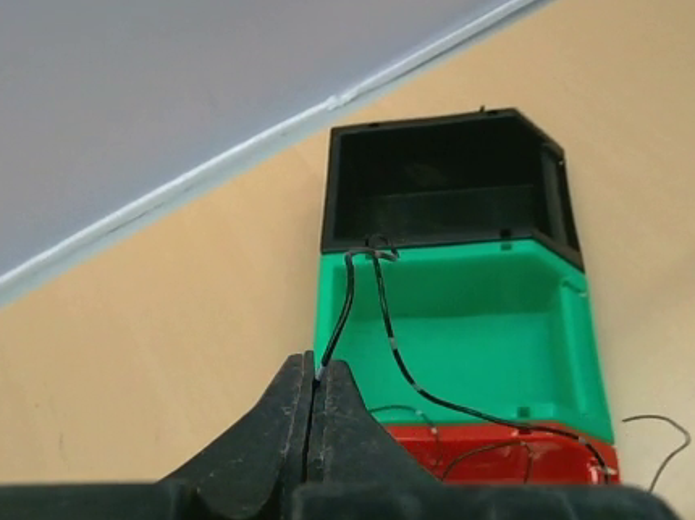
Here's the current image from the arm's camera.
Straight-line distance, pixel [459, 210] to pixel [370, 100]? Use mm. About 166mm
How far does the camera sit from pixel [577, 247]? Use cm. About 44.4cm
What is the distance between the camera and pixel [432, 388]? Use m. About 0.439m
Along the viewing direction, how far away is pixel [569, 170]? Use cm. About 52.6cm
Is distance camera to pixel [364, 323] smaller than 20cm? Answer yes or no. No
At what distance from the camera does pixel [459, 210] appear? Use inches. About 20.4in
